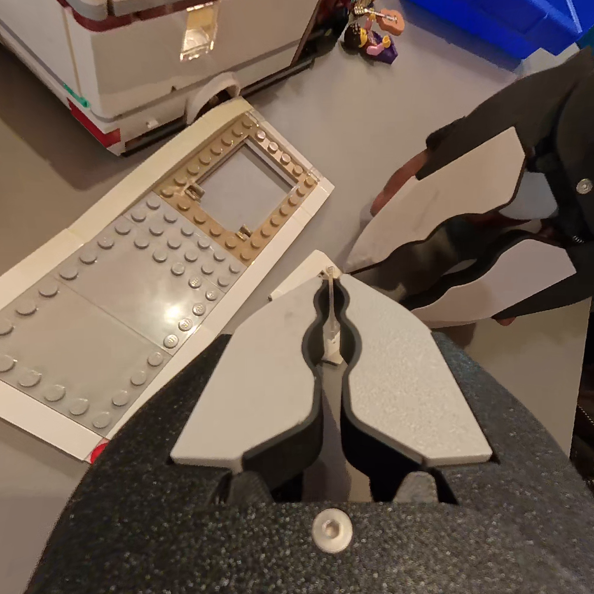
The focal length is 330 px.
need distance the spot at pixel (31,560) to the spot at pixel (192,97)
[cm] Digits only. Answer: 17.2
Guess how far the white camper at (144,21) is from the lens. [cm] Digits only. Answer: 10.3
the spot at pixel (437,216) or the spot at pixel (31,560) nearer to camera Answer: spot at pixel (31,560)
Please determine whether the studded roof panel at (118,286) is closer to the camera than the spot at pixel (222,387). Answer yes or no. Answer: no
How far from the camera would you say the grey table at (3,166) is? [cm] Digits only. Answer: 13.3
